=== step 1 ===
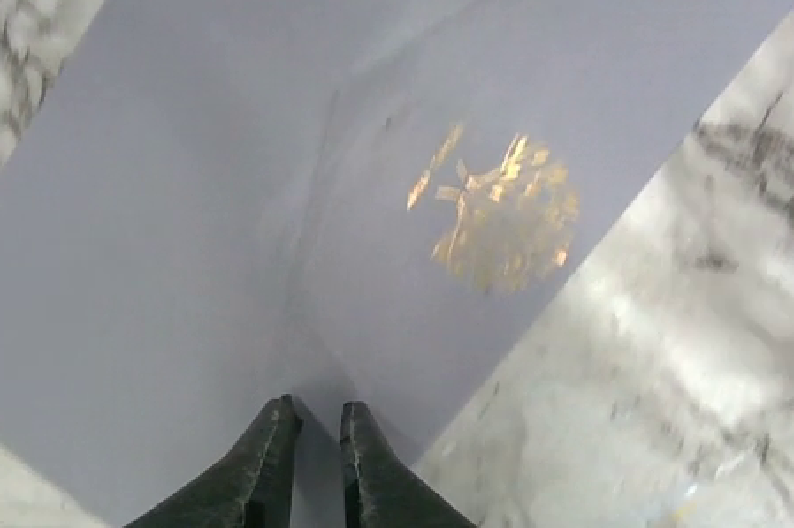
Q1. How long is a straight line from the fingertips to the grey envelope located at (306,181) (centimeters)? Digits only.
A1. 5.1

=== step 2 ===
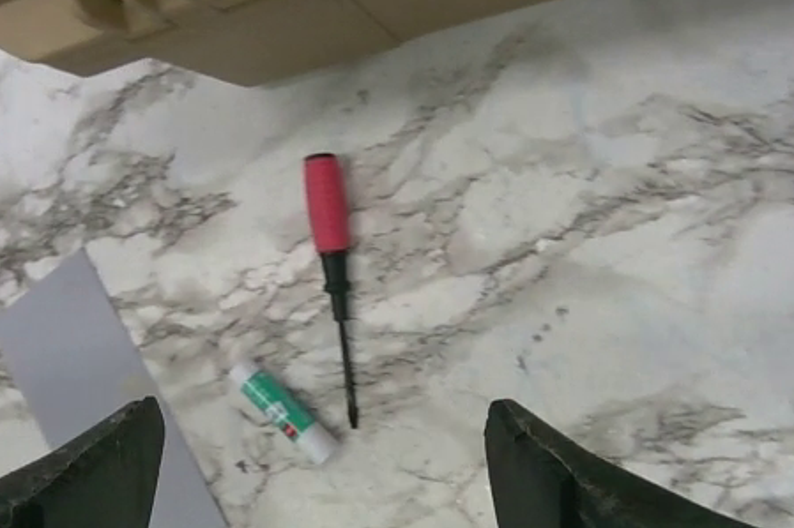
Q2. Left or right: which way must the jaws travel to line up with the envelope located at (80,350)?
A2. left

